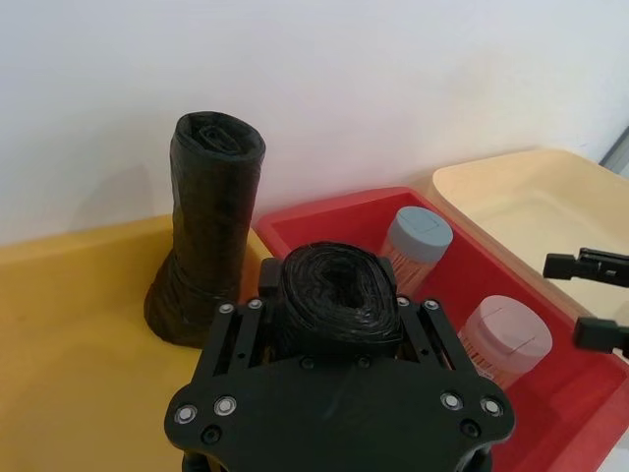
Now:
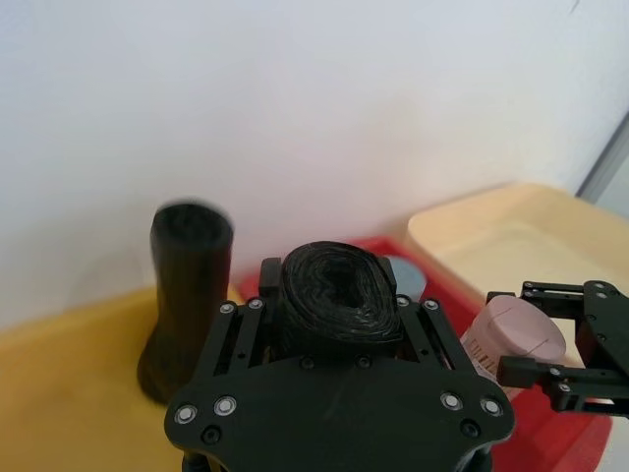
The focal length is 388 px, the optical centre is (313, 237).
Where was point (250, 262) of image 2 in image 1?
[272, 200]
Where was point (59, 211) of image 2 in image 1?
[68, 111]
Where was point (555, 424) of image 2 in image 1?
[579, 386]
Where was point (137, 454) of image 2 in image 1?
[145, 388]
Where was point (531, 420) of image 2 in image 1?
[552, 381]
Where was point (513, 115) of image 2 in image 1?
[551, 70]
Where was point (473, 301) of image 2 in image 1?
[500, 258]
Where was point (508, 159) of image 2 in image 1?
[538, 121]
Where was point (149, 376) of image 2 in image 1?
[160, 309]
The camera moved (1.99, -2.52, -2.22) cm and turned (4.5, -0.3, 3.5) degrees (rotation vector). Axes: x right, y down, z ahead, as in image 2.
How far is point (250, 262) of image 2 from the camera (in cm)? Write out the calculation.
Match in image 1: (272, 200)
Lens distortion: small
Corrected for the turn = (272, 200) rotated by (-4.5, 0.3, -3.5) degrees = (273, 233)
Parallax in y = 233 - 262 = -29 px
Pixels from centre = 233 - 237 = -4 px
Depth = (focal length × move down - pixels from centre × move ahead) / parallax = (388 × (-2.52) - (-4) × (-2.22)) / (-29) = (-977.76 - 8.88) / (-29) = -986.64 / (-29) = 34.0 cm
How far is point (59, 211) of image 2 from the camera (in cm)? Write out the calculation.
Match in image 1: (68, 111)
Lens distortion: small
Corrected for the turn = (68, 111) rotated by (-4.5, 0.3, -3.5) degrees = (70, 159)
Parallax in y = 159 - 211 = -52 px
Pixels from centre = 159 - 237 = -78 px
Depth = (focal length × move down - pixels from centre × move ahead) / parallax = (388 × (-2.52) - (-78) × (-2.22)) / (-52) = (-977.76 - 173.16) / (-52) = -1150.92 / (-52) = 22.1 cm
